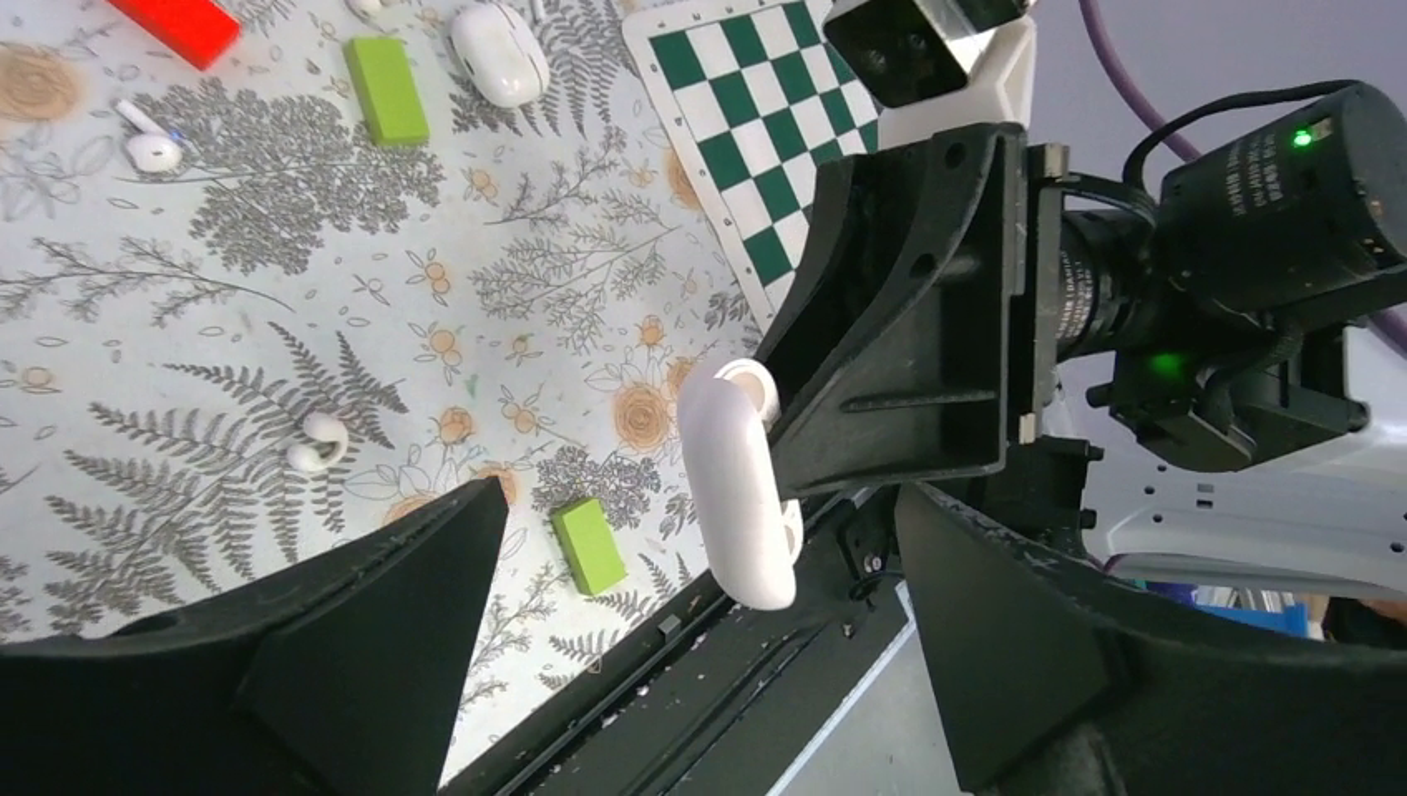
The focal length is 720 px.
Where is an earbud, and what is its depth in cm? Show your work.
Pixel: (324, 430)
Opposite edges: (306, 471), (335, 419)
Size in the image = √((335 − 306)² + (471 − 419)²) = 60 px
Actual size ≈ 2.6 cm
Depth = focal length × actual size ÷ size in the image = 720 × 2.6 ÷ 60 = 31.2 cm
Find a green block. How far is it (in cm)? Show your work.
Pixel: (379, 62)
Opposite edges: (359, 99), (414, 82)
Size in the image = √((414 − 359)² + (99 − 82)²) = 58 px
Actual size ≈ 2.8 cm
Depth = focal length × actual size ÷ size in the image = 720 × 2.8 ÷ 58 = 34.8 cm
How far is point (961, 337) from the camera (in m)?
0.214
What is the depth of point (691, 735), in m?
0.439
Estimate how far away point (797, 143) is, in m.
0.560
